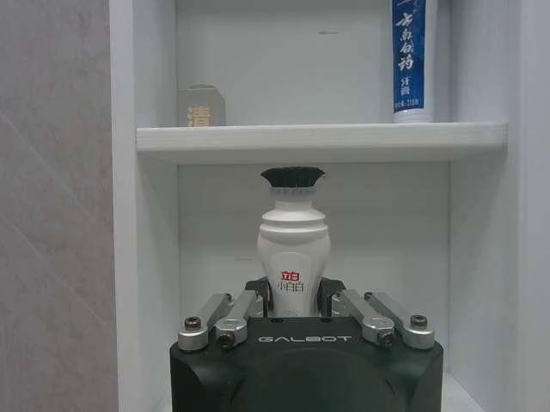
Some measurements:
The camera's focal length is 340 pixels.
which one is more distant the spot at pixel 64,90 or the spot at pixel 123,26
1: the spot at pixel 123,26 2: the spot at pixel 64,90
2: the spot at pixel 64,90
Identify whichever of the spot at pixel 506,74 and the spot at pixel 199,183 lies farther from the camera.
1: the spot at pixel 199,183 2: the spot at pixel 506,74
1: the spot at pixel 199,183
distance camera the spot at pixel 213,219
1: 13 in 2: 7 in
1: 13 in
